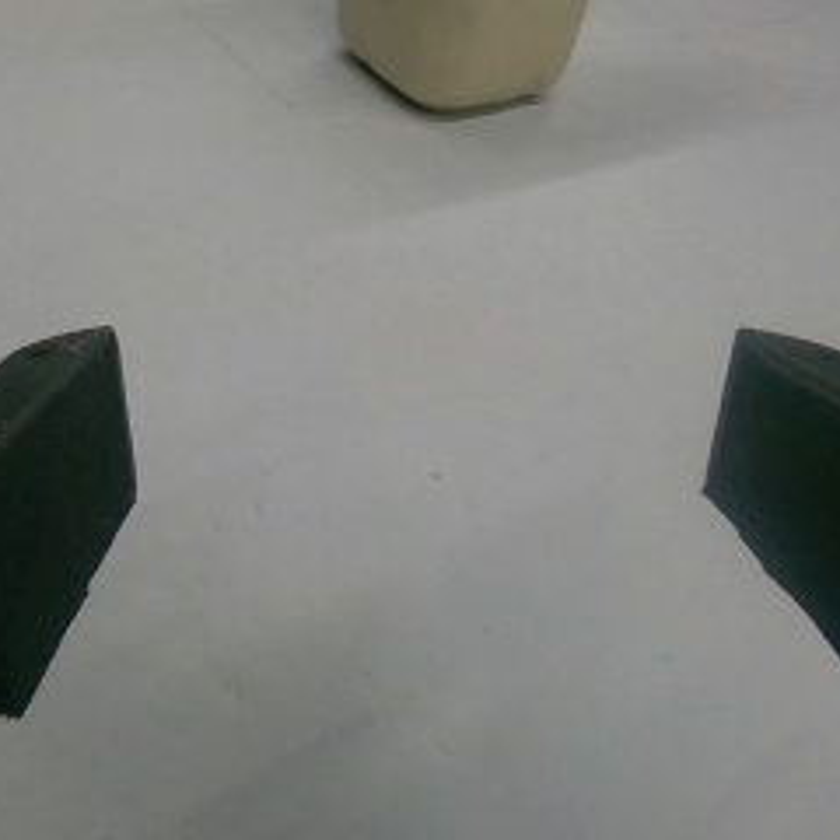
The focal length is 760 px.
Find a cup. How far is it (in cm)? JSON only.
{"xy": [460, 50], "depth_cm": 27.7}
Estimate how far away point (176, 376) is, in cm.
19.0
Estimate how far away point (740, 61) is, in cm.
39.8
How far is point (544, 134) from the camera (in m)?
0.307
